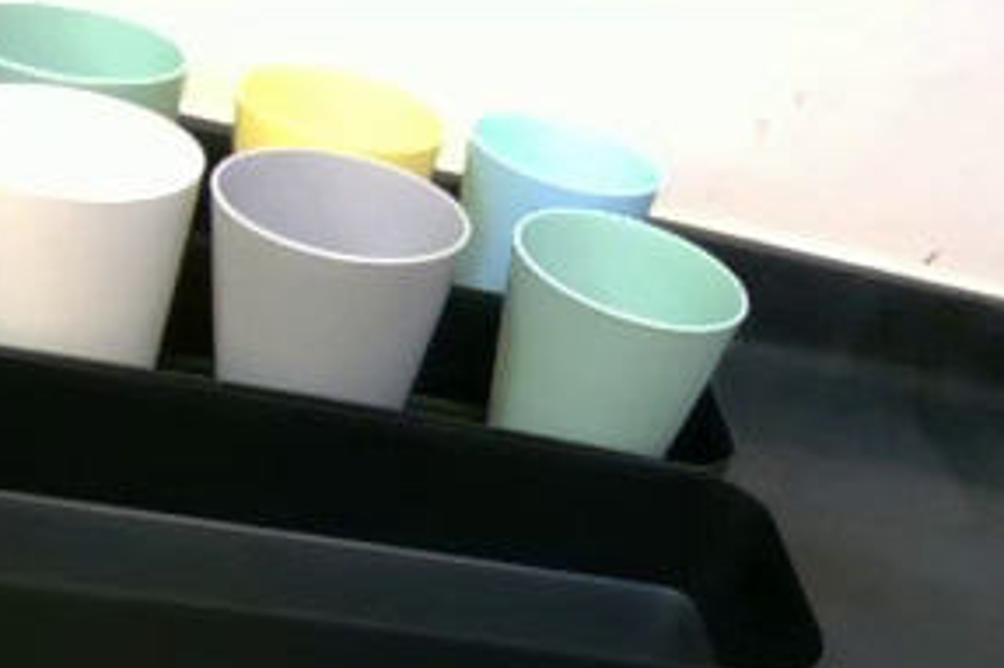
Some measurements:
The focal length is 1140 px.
The camera depth at the black tray at (19, 522) is 12 inches.
In camera coordinates, the white cup at (82, 201) has a depth of 11 inches.
The green cup at (624, 340) sits 13 inches from the camera.
